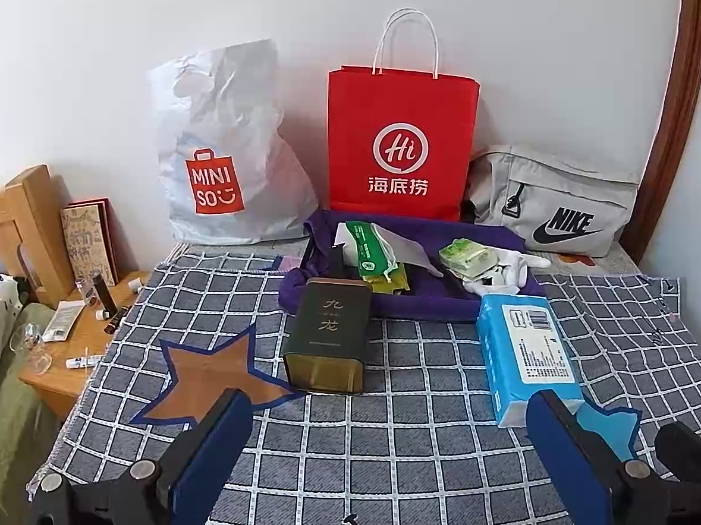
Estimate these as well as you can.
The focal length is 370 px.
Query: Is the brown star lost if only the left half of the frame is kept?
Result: no
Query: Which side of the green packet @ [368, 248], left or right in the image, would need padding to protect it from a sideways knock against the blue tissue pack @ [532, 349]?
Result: right
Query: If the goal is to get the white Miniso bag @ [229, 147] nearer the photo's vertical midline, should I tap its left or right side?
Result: left
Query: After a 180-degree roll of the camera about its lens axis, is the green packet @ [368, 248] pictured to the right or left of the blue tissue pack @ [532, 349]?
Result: right
